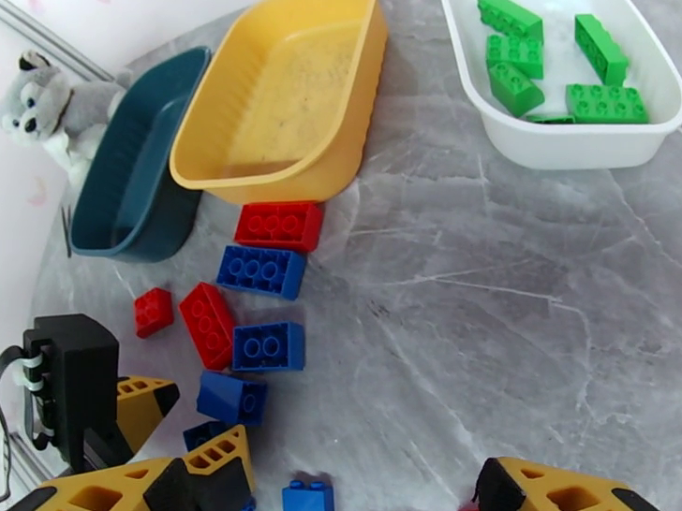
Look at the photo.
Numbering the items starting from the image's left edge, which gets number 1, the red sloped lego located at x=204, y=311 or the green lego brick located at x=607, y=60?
The red sloped lego.
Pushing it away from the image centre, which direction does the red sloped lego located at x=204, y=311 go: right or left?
Left.
